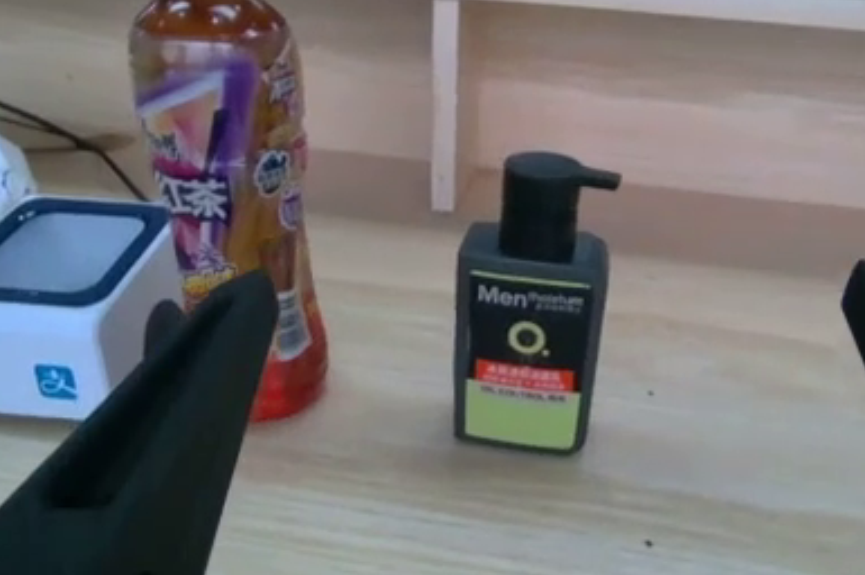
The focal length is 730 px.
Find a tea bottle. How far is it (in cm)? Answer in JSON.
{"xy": [223, 162], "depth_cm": 28.4}
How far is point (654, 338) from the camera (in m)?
0.435
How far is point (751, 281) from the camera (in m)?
0.498
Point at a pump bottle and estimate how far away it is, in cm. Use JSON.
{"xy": [533, 320], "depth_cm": 30.6}
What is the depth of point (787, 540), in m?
0.313
